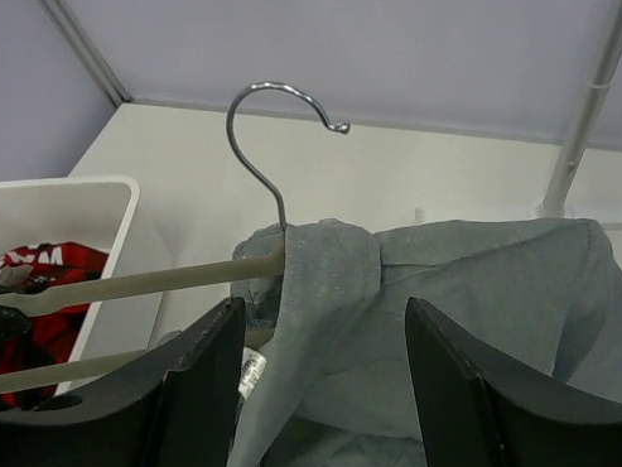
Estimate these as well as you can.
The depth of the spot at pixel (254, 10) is 29.7 inches.
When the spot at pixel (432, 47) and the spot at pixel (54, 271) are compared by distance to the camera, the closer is the spot at pixel (54, 271).
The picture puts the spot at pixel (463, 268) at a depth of 9.3 inches.
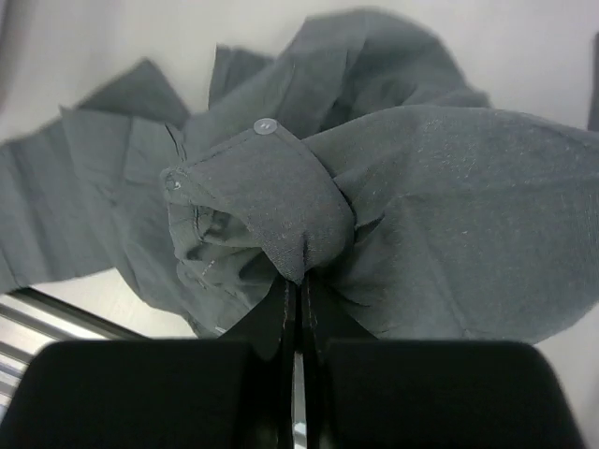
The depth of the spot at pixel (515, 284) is 5.6 inches.
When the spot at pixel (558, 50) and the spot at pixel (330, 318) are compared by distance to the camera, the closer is the spot at pixel (330, 318).
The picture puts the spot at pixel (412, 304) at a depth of 5.6 inches.
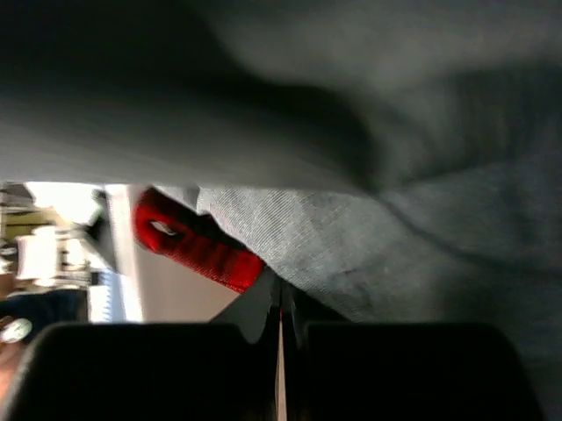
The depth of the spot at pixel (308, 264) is 4.3 inches.
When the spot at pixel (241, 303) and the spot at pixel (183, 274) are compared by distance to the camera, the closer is the spot at pixel (241, 303).
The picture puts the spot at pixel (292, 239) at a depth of 4.4 inches.
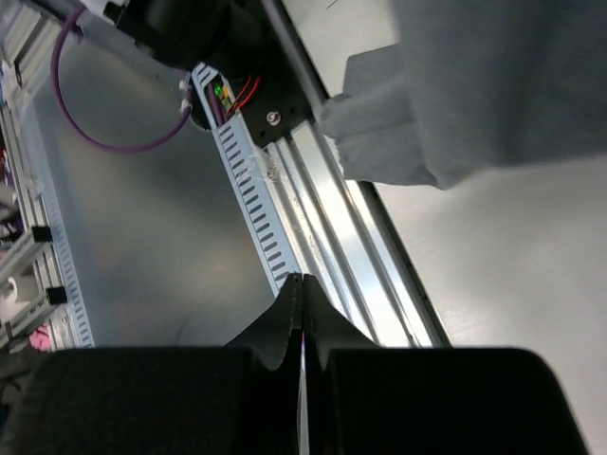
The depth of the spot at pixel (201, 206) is 16.9 inches.
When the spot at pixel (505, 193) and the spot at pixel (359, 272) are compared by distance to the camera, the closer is the spot at pixel (505, 193).
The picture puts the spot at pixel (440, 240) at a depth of 11.7 inches.
